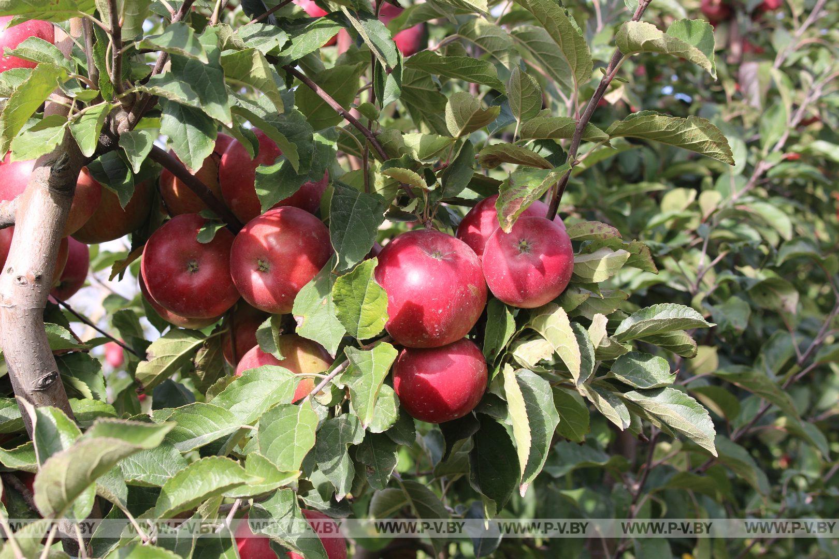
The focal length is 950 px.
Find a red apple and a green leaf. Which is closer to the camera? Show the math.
Red apple: at (430, 288), depth ≈ 63.7 cm
Green leaf: at (90, 461), depth ≈ 47.9 cm
Comparison: 47.9 < 63.7
Closer to the camera: green leaf
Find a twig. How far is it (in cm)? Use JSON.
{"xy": [196, 187], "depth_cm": 72.2}
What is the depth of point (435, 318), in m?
0.64
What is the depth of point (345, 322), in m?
0.63
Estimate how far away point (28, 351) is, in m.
0.60
